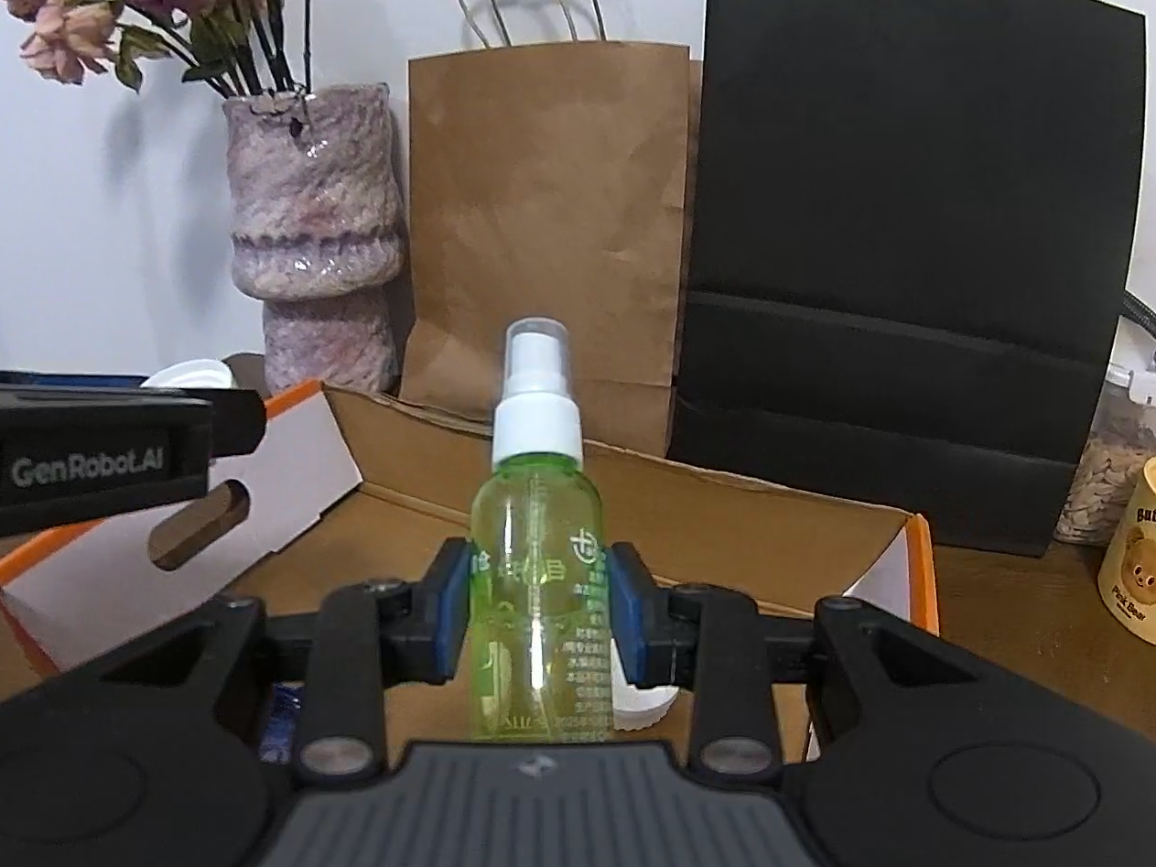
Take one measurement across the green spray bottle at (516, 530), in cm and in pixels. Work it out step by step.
Real span ≈ 2.7 cm
Edge pixels: (469, 532), (602, 528)
Span in pixels = sqrt((602 - 469)^2 + (532 - 528)^2) = 133 px
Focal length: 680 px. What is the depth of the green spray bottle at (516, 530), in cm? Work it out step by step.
Distance = focal length * real span / span in pixels = 680 * 2.7 / 133 = 13.8 cm
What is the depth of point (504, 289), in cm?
45.0
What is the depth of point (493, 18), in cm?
44.3
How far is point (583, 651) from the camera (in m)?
0.119
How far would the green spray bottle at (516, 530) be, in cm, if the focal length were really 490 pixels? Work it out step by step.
Distance = focal length * real span / span in pixels = 490 * 2.7 / 133 = 9.9 cm
